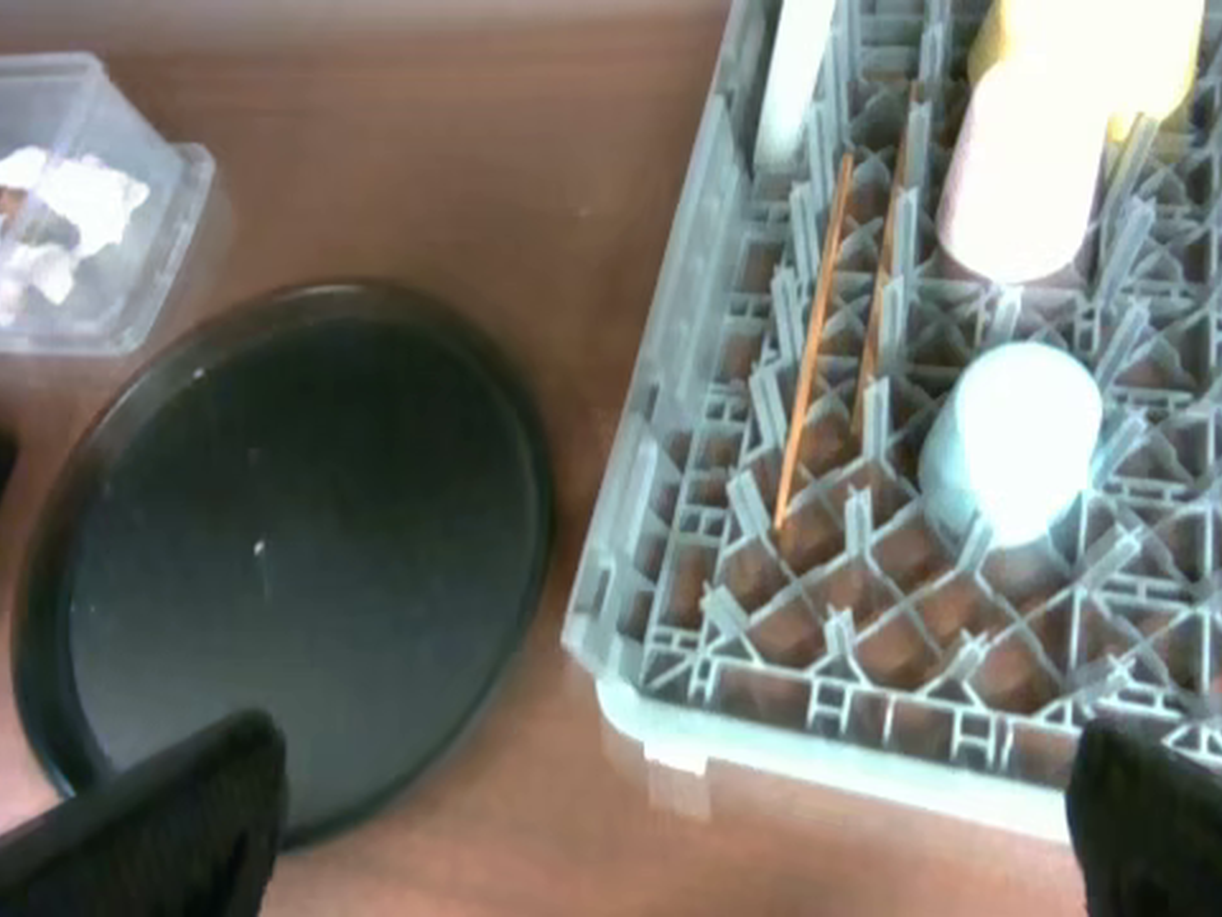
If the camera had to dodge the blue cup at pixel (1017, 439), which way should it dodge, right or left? Left
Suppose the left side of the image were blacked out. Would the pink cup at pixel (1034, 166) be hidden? No
